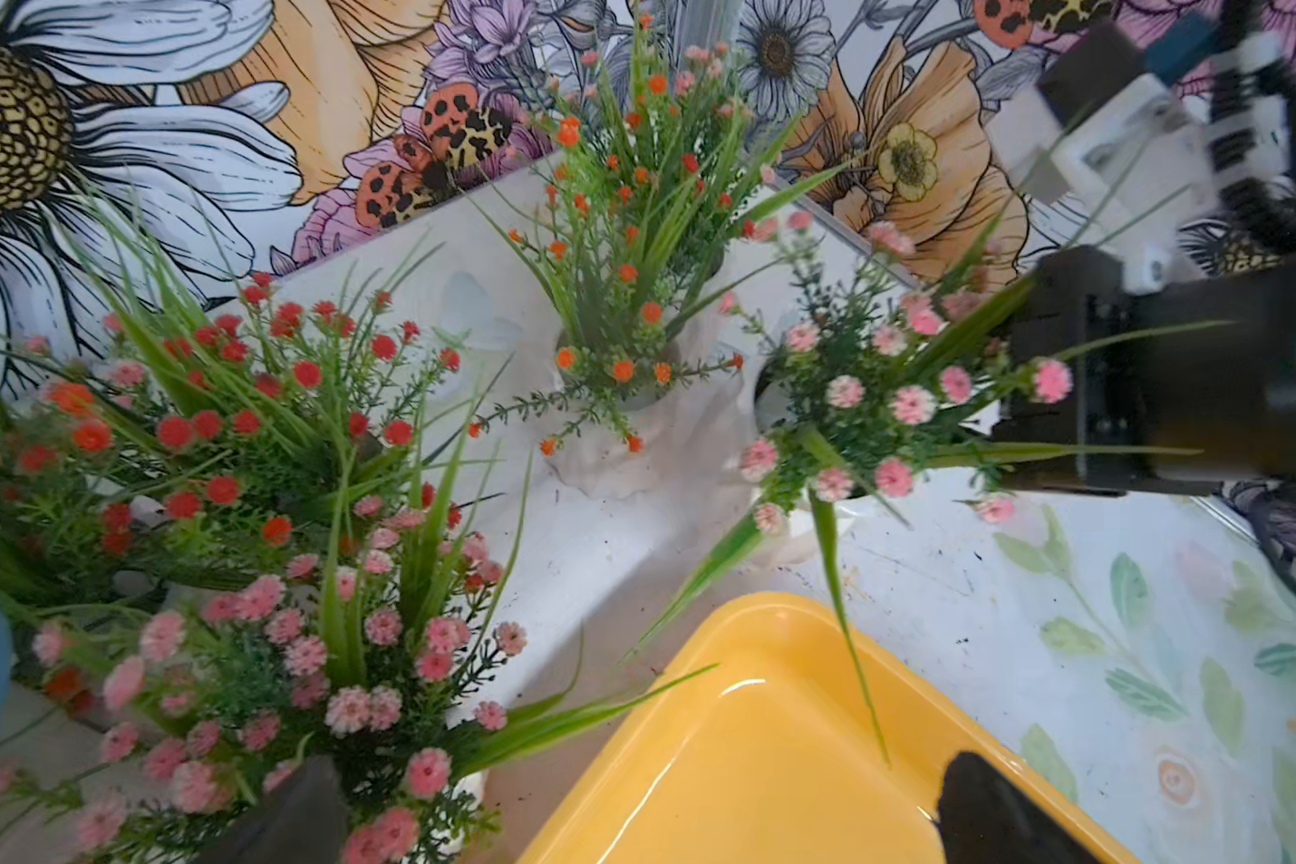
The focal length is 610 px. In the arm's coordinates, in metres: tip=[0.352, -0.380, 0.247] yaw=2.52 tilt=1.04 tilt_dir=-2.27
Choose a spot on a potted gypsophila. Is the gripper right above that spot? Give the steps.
Potted gypsophila: at (344, 660)
Going straight down, the gripper lands at: (590, 836)
Offset right in the picture ≈ -0.080 m
Offset up in the picture ≈ 0.040 m
Picture right, in the arm's axes = (cos(yaw), sin(yaw)) = (cos(2.52), sin(2.52)) = (-0.813, 0.582)
Picture up, in the arm's axes = (-sin(yaw), cos(yaw)) = (-0.582, -0.813)
Move = offset right × picture right + offset up × picture up = -0.080 × (-0.813, 0.582) + 0.040 × (-0.582, -0.813) = (0.042, -0.079) m
New position = tip + move = (0.352, -0.380) + (0.042, -0.079) = (0.394, -0.459) m
Length of the move = √(0.042² + (-0.079)²) = 0.089 m
Lined up (within 0.02 m)? 0.089 ≥ 0.02, so no
